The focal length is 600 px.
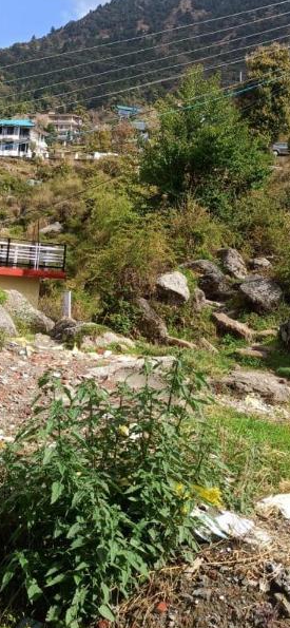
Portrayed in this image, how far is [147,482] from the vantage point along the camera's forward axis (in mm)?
2744

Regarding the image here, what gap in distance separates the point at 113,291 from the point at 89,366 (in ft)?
20.7

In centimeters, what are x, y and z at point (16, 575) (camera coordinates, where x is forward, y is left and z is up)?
(282, 58, -116)

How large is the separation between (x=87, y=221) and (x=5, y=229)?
8.26 metres

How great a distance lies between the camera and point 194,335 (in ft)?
39.6

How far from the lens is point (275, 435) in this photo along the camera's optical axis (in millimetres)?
5195

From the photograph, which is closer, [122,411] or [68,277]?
[122,411]

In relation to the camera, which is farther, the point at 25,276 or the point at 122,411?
the point at 25,276

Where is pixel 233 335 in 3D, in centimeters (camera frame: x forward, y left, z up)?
(1209, -175, -40)

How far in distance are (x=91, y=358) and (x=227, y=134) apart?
12.3 metres

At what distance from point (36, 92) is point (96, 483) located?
74.8m

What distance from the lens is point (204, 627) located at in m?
2.73

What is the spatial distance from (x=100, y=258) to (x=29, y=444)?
9857mm

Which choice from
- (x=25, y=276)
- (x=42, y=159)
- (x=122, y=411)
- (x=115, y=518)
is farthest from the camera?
(x=42, y=159)

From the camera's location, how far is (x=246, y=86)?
30.6 metres

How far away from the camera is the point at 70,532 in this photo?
2428 mm

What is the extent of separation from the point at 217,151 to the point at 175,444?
15449 millimetres

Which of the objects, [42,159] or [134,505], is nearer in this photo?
[134,505]

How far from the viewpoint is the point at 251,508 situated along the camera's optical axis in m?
3.47

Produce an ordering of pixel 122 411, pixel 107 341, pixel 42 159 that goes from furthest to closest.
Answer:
pixel 42 159 → pixel 107 341 → pixel 122 411

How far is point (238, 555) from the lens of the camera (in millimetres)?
3059

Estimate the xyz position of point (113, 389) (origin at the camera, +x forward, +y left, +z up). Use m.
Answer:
(5.76, 0.30, -0.70)

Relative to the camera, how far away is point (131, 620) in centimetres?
277
